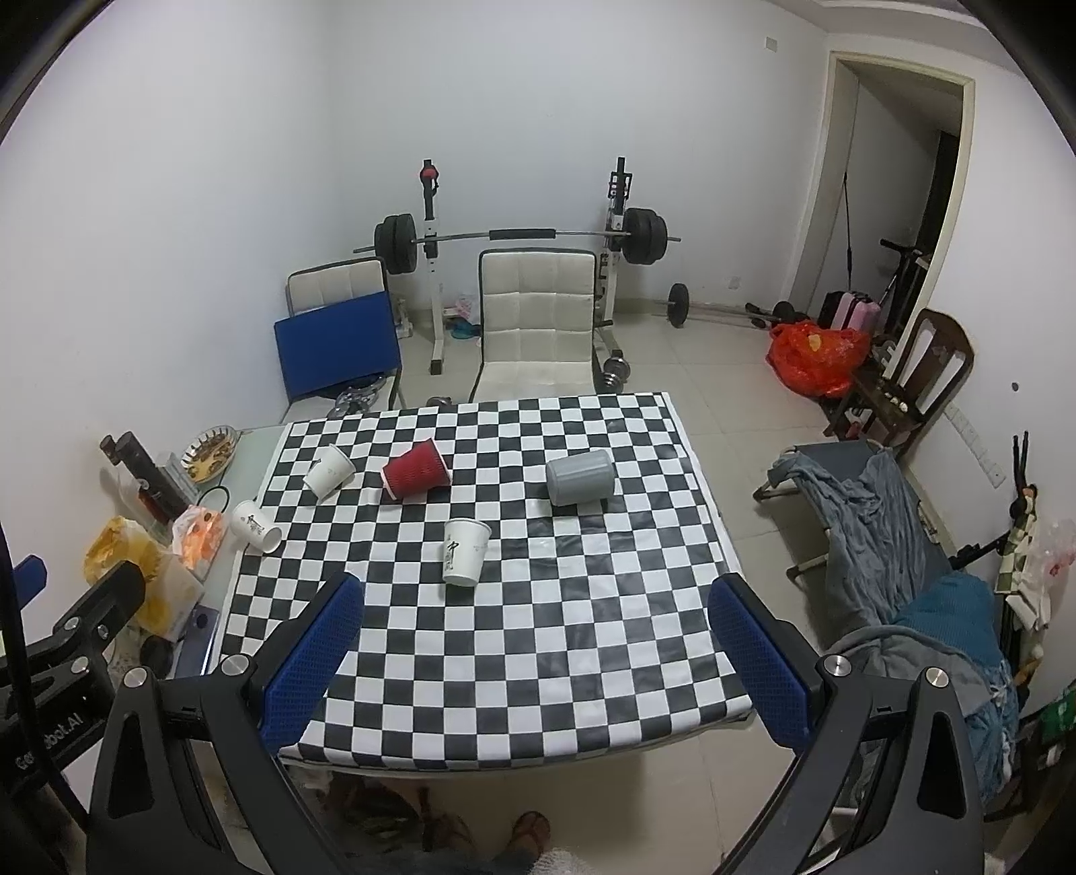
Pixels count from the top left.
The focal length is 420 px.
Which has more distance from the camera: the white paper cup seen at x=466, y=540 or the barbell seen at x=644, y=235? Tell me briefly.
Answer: The barbell is farther.
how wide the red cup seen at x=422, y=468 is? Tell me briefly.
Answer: I'd put it at 7.6 cm.
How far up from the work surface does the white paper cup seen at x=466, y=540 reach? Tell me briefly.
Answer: It stands 6.9 cm high.
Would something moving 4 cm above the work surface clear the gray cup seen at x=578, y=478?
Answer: No.
